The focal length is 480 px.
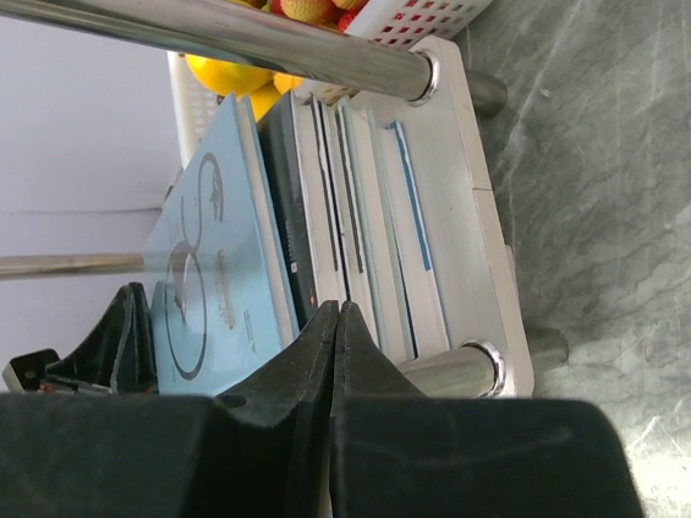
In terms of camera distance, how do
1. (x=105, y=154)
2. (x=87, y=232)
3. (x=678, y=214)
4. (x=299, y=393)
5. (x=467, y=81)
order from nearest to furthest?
(x=299, y=393), (x=678, y=214), (x=467, y=81), (x=105, y=154), (x=87, y=232)

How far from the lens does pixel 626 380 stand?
0.796ft

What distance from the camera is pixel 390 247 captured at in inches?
9.64

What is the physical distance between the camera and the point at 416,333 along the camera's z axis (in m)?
0.243

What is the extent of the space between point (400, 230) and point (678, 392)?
15.5cm

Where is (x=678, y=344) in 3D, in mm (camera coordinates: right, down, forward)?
(158, 41, 223)

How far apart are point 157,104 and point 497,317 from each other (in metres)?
0.609

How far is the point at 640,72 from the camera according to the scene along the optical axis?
0.754 ft

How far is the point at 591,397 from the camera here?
0.258m

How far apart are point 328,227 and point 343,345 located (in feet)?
0.414

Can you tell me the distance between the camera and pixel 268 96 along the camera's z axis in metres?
0.362

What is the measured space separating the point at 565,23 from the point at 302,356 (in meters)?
0.256

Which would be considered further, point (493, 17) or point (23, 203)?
point (23, 203)

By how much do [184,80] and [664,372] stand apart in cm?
47.7

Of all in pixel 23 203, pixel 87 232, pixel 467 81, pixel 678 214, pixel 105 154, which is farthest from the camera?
pixel 87 232

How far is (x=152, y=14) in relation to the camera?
17.8 centimetres

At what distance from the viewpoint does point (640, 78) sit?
0.230 m

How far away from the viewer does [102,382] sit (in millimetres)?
386

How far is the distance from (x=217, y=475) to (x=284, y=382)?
0.049m

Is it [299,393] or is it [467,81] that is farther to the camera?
[467,81]

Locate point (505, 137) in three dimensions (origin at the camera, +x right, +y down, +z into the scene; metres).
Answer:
(0.100, -0.075, 0.295)

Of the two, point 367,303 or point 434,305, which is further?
point 434,305

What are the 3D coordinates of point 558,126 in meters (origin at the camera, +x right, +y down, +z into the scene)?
(0.120, -0.075, 0.266)
